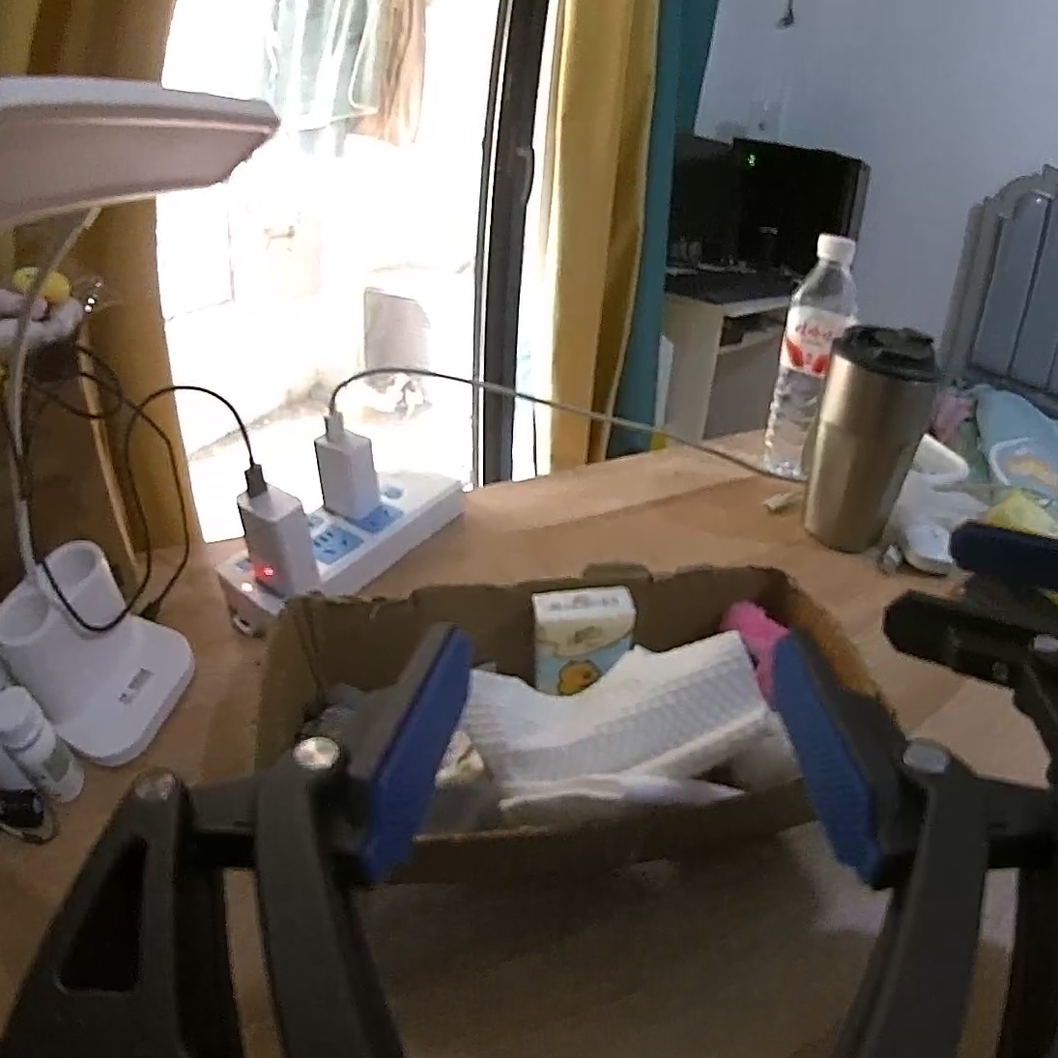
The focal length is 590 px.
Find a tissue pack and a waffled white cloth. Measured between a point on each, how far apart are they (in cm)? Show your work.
Tissue pack: pixel (584, 632), depth: about 26.8 cm
Waffled white cloth: pixel (675, 714), depth: about 19.5 cm
Difference across the image: about 3.7 cm
Depth difference = 26.8 - 19.5 = 7.3 cm
Total distance = sqrt(difference across the image^2 + depth difference^2) = sqrt(3.7^2 + 7.3^2) = 8.2 cm
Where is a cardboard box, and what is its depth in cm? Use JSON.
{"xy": [321, 641], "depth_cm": 26.2}
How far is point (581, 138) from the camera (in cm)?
83.9
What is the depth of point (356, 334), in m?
1.73
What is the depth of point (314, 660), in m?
0.27
